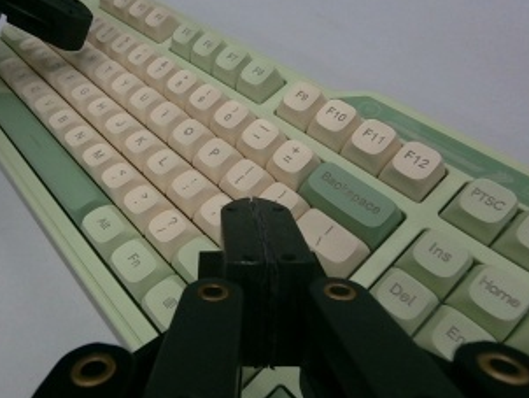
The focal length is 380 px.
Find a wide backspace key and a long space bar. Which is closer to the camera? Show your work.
Wide backspace key: pixel (351, 204), depth ~ 13.8 cm
Long space bar: pixel (35, 153), depth ~ 18.9 cm
Comparison: 13.8 < 18.9
Closer: wide backspace key
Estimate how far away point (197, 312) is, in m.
0.066
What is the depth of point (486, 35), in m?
0.233
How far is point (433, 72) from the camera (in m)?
0.221
